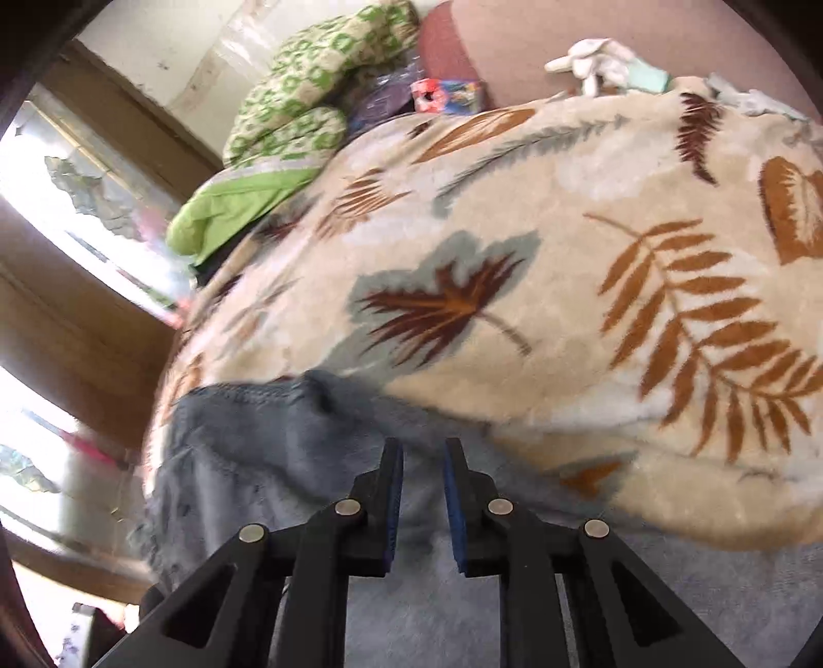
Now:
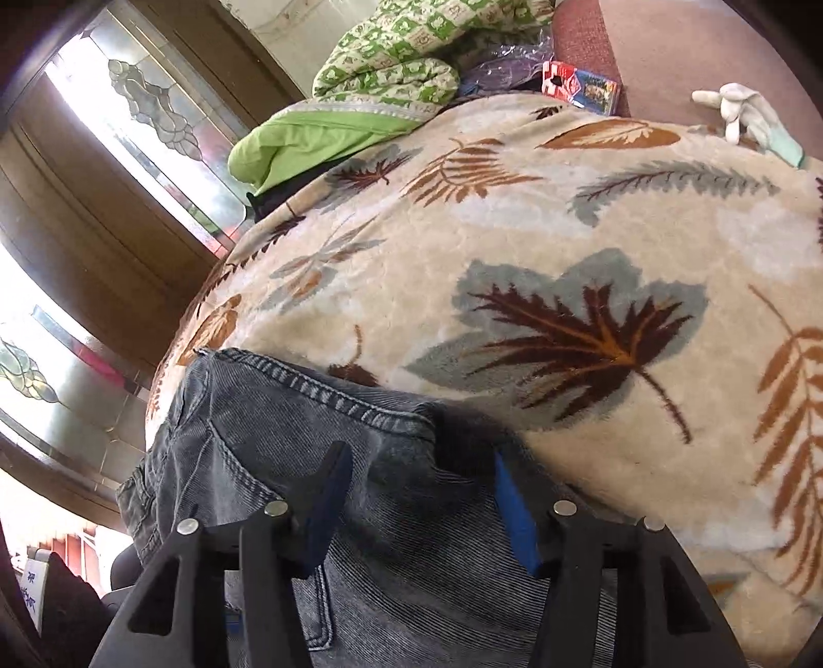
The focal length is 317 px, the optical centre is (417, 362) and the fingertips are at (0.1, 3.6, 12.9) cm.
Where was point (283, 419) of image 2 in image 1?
[235, 421]
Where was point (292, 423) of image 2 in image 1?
[241, 421]
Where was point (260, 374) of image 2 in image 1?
[217, 397]
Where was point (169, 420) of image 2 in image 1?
[161, 461]
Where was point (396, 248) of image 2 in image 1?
[307, 282]
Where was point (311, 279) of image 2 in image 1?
[251, 324]
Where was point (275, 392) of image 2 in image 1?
[228, 405]
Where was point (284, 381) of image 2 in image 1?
[234, 397]
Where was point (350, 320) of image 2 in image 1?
[280, 346]
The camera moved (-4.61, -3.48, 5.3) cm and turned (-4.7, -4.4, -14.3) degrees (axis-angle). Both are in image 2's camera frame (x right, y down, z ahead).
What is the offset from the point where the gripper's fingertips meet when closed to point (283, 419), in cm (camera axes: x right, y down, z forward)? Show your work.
In image 1: (235, 421)
Lens distortion: significant, but it mostly cancels in the depth
Without the rotation = (235, 421) rotated by (4.7, 4.4, 14.3) degrees = (262, 351)
Disparity in y = 351 - 419 = -68 px
Pixels from centre = 351 - 362 = -11 px
Depth = (focal length · move down - pixels from centre · move ahead) / disparity = (317 · (-3.48) - (-11) · 5.3) / (-68) = (-1103.16 - (-58.3)) / (-68) = -1044.86 / (-68) = 15.4 cm
Right of the camera ≈ -7.0 cm
Down from the camera ≈ 2.9 cm
Offset = (right, down, depth) - fingertips = (-7.0, 2.9, 15.4) - (0.1, 3.6, 12.9) = (-7.1, -0.7, 2.5) cm
Would the fingertips close on that exact spot? no
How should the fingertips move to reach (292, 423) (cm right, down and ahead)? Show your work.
In image 1: (241, 421)
Lens distortion: significant, but it mostly cancels in the depth
Without the rotation = (241, 421) rotated by (4.7, 4.4, 14.3) degrees = (267, 353)
Disparity in y = 353 - 423 = -70 px
Pixels from centre = 353 - 362 = -9 px
Depth = (focal length · move down - pixels from centre · move ahead) / disparity = (317 · (-3.48) - (-9) · 5.3) / (-70) = (-1103.16 - (-47.7)) / (-70) = -1055.46 / (-70) = 15.1 cm
Right of the camera ≈ -6.3 cm
Down from the camera ≈ 3.1 cm
Offset = (right, down, depth) - fingertips = (-6.3, 3.1, 15.1) - (0.1, 3.6, 12.9) = (-6.4, -0.5, 2.2) cm
Would the fingertips close on that exact spot? no
